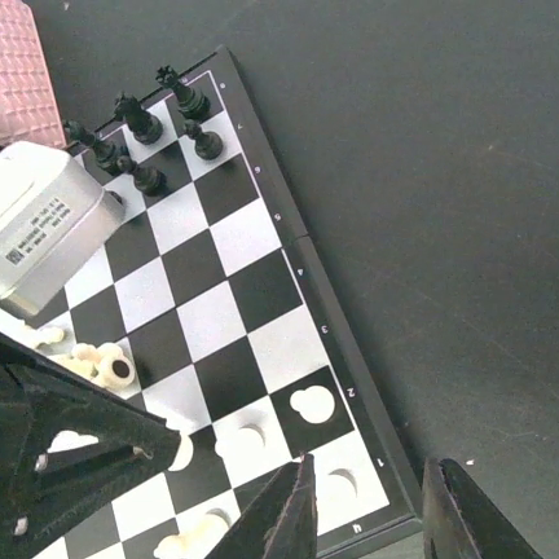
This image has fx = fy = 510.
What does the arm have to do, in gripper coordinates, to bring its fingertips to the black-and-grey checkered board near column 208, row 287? Left: 7.9cm / down: 2.9cm / forward: 16.2cm
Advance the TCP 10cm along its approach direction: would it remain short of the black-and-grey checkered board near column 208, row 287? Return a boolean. True
